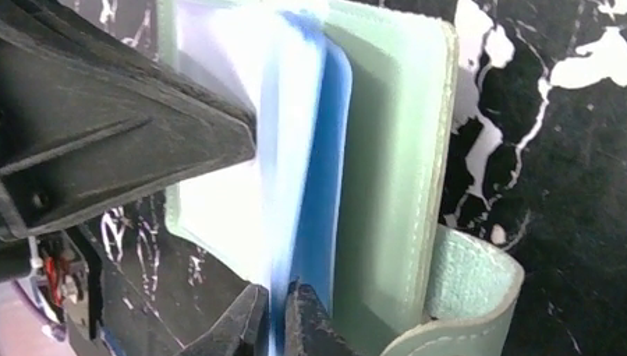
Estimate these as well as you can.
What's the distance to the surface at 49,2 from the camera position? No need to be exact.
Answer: 0.20 metres
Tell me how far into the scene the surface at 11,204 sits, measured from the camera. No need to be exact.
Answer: 0.18 metres
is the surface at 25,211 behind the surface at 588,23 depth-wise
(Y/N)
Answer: Y
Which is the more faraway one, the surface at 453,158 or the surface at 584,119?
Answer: the surface at 453,158
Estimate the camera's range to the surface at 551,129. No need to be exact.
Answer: 0.13 metres
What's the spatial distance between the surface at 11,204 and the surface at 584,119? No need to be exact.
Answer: 0.16 metres
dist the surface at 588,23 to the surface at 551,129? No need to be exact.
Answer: 0.02 metres
